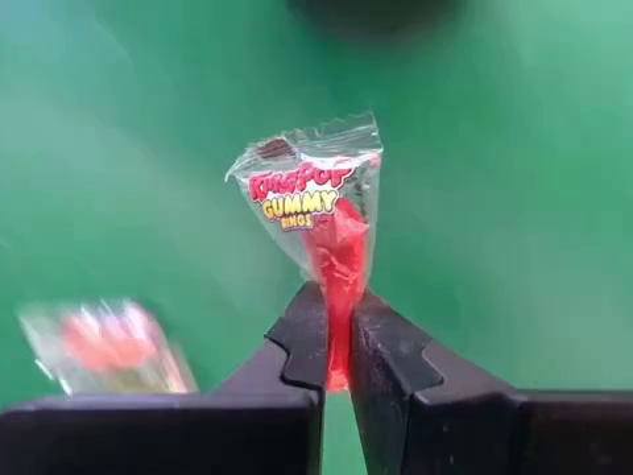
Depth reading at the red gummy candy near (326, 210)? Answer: 101 millimetres
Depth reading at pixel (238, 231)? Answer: 229 millimetres
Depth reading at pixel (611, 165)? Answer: 199 millimetres
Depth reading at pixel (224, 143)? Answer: 233 millimetres
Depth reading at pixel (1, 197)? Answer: 256 millimetres
